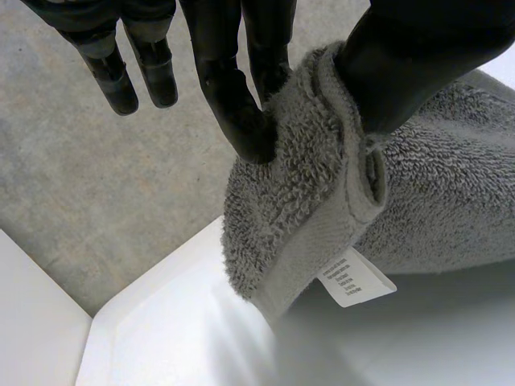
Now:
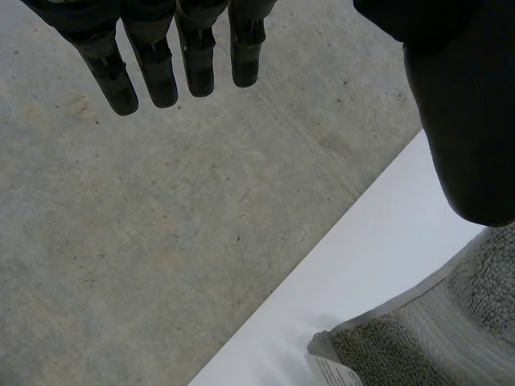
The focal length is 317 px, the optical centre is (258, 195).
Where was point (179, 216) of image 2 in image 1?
[158, 158]
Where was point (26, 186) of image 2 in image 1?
[49, 120]
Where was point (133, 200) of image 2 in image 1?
[126, 142]
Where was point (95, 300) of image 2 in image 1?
[94, 206]
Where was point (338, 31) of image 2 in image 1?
[301, 30]
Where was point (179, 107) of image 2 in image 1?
hidden
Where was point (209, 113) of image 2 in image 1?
[189, 84]
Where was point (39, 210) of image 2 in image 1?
[58, 139]
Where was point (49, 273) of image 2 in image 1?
[63, 184]
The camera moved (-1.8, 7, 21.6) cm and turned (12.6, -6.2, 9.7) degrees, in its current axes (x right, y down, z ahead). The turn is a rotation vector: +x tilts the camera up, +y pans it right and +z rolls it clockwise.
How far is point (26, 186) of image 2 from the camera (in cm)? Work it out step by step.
Same point in image 1: (49, 120)
Lens distortion: small
Corrected for the turn = (49, 120) rotated by (-12.6, 6.2, -9.7) degrees = (95, 224)
Disparity in x = 95 - 26 = 69 px
Pixels from centre = 95 - 258 = -163 px
Depth = (focal length * move right - pixels from centre * move ahead) / disparity = (317 * (-1.8) - (-163) * 21.6) / 69 = (-570.6 - (-3520.8)) / 69 = 2950.2 / 69 = 42.8 cm
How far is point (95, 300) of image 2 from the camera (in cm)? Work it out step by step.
Same point in image 1: (94, 206)
Lens distortion: small
Corrected for the turn = (94, 206) rotated by (-12.6, 6.2, -9.7) degrees = (140, 300)
Disparity in x = 140 - 95 = 45 px
Pixels from centre = 140 - 258 = -118 px
Depth = (focal length * move right - pixels from centre * move ahead) / disparity = (317 * (-1.8) - (-118) * 21.6) / 45 = (-570.6 - (-2548.8)) / 45 = 1978.2 / 45 = 44.0 cm
